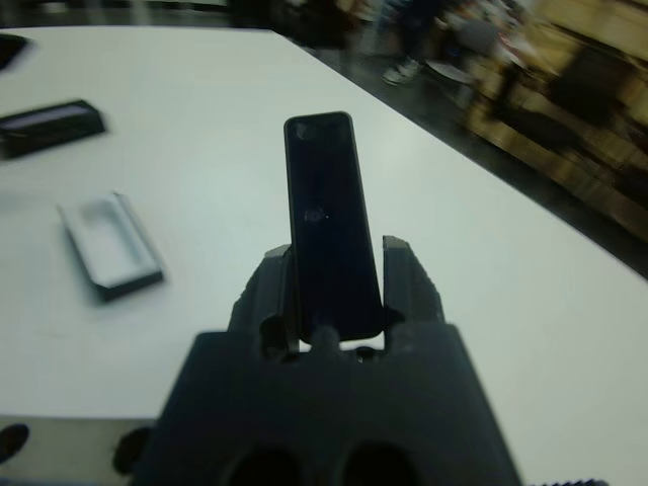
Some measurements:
From the camera's point of view, how much farther is pixel (227, 189) than pixel (29, 271) in inches? Digits only. -> 4.9
What's the depth to pixel (44, 102) in inches? Digits only. -> 16.1
Which is the closer of the two, pixel (133, 148) or pixel (394, 77)? -> pixel (133, 148)
how far apart pixel (29, 271) and pixel (227, 189)
(Unit: inches) Digits only. -> 7.8
Along the viewing direction, how far away is pixel (224, 151) in inches? Digits only. -> 16.5
